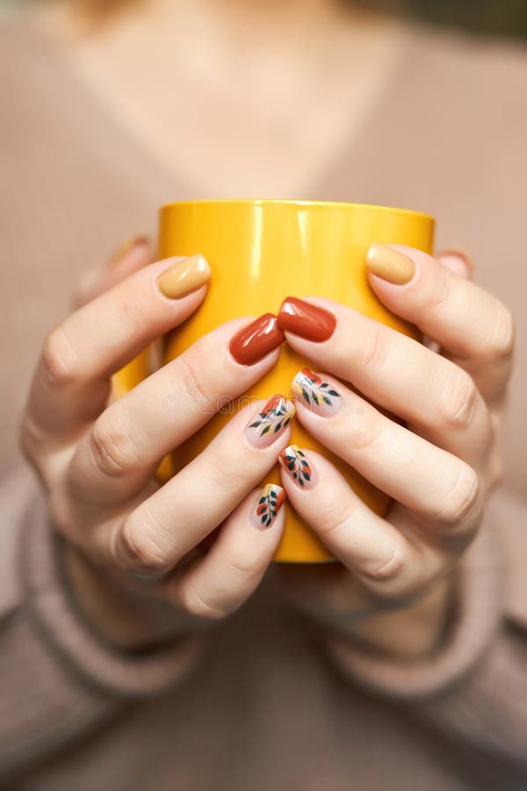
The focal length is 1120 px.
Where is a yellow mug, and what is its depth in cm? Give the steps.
Pixel: (262, 284)
Endpoints: (275, 558), (288, 202)
Apparent size = √((288 - 275)² + (558 - 202)²) = 356 px
Physical size ≈ 9.4 cm
Depth = focal length × physical size / apparent size = 1120 × 9.4 / 356 = 29.6 cm
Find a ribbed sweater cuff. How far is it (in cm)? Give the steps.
Pixel: (80, 634)
Endpoints: (20, 556), (155, 693)
Apparent size = √((155 - 20)² + (693 - 556)²) = 192 px
Physical size ≈ 6.7 cm
Depth = focal length × physical size / apparent size = 1120 × 6.7 / 192 = 39.1 cm
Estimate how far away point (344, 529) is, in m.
0.31
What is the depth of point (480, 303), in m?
0.31
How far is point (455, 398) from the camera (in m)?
0.31
